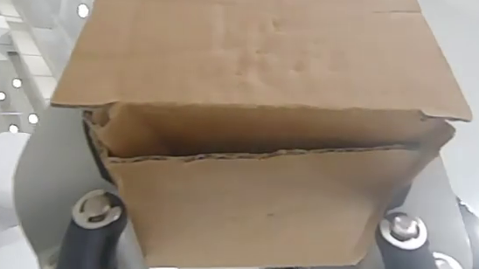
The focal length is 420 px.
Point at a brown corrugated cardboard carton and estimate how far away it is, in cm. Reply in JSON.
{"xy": [260, 81], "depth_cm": 8.3}
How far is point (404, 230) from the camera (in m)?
0.089
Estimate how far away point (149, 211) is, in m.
0.102
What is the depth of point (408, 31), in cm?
9.9
